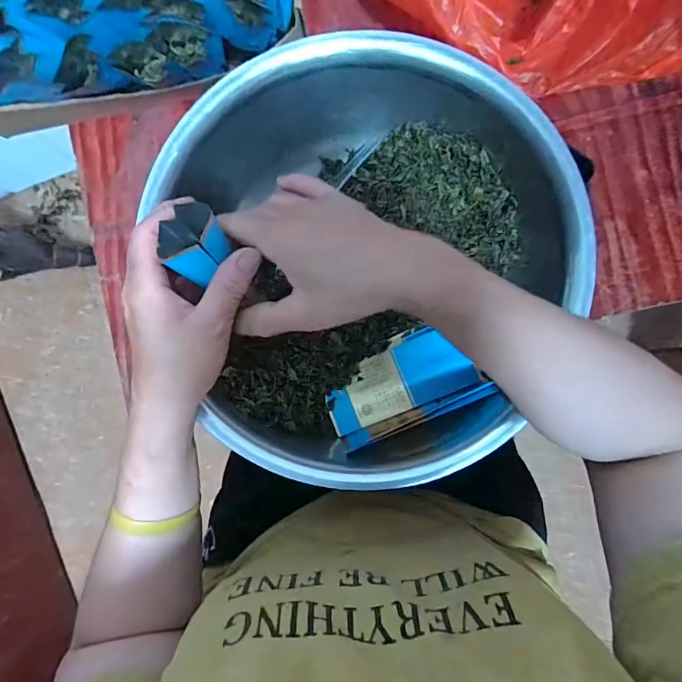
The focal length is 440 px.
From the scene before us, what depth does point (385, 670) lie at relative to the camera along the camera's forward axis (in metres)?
0.22

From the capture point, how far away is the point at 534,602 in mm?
241

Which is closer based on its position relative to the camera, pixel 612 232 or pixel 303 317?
pixel 303 317

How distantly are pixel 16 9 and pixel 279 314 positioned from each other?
0.981ft

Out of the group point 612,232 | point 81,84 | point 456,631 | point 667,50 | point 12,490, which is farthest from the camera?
point 12,490

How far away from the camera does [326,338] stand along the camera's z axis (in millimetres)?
377

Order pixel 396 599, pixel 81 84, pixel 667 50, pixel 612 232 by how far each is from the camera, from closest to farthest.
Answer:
pixel 396 599, pixel 667 50, pixel 81 84, pixel 612 232

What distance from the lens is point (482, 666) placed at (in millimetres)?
215

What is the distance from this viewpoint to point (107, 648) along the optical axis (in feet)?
1.04

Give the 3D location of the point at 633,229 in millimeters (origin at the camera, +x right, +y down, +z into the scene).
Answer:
(283, -108, 423)

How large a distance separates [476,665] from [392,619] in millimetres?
51

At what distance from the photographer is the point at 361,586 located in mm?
273

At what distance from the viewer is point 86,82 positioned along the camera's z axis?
35.3 centimetres

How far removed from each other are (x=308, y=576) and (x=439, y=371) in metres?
0.18

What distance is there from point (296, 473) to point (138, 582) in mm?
138

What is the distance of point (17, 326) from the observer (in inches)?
38.20

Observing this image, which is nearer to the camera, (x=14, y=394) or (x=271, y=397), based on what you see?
(x=271, y=397)

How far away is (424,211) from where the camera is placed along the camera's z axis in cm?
38.5

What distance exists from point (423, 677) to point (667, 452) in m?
0.20

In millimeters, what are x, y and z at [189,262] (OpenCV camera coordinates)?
(-95, -49, 275)

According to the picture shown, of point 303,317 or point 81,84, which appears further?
point 81,84

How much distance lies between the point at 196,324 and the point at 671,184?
1.481 feet

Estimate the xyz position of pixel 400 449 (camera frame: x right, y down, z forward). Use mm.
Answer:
(48, 88, 358)
